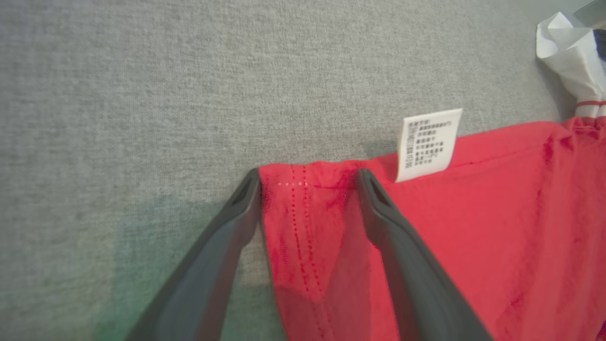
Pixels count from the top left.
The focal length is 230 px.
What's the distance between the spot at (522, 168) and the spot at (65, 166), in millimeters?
223 millimeters

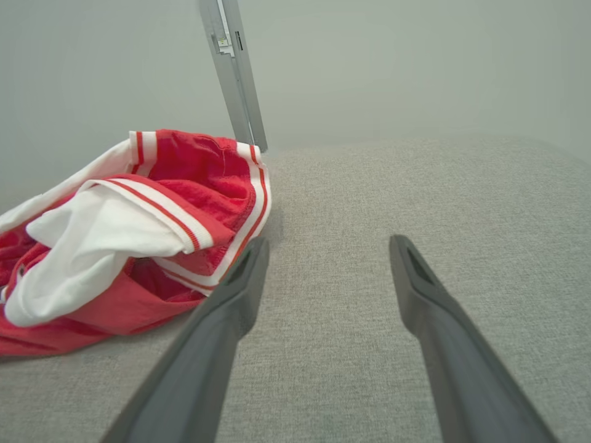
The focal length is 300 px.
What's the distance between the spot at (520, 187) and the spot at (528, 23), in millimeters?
502 millimeters

